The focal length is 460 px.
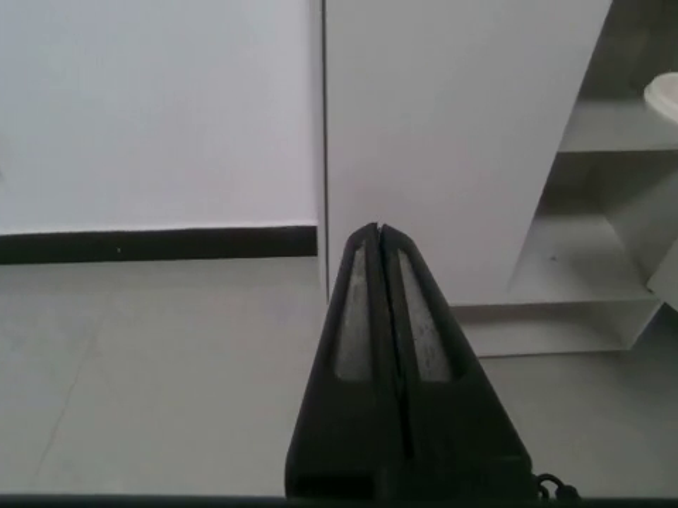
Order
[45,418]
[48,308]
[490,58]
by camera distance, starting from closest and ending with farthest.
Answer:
[490,58]
[45,418]
[48,308]

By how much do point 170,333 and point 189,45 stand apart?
1.403ft

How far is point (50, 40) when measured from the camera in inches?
24.20

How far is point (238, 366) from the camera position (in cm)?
69.5

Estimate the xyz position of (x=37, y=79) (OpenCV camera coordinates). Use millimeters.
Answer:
(-421, -243, 643)

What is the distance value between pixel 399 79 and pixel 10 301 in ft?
2.428

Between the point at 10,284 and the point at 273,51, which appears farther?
the point at 10,284

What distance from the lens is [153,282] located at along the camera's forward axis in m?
0.804

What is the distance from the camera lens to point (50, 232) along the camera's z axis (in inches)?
31.17

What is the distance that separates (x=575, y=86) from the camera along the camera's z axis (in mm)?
428

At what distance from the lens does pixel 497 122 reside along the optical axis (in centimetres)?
44.8

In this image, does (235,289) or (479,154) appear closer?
(479,154)

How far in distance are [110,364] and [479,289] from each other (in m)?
0.547

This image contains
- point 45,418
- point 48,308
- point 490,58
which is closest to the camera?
point 490,58

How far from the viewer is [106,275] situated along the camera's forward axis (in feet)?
2.664

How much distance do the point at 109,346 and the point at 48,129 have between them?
339mm

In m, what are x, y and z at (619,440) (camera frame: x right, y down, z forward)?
(0.388, 0.260, 0.632)

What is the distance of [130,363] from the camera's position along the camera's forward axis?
2.278 feet

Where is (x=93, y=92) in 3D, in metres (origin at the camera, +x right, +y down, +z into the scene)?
(-0.350, -0.231, 0.658)

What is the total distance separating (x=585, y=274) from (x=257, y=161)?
1.716 feet

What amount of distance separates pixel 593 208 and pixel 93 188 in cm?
81.9

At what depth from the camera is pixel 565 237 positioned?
71.6cm
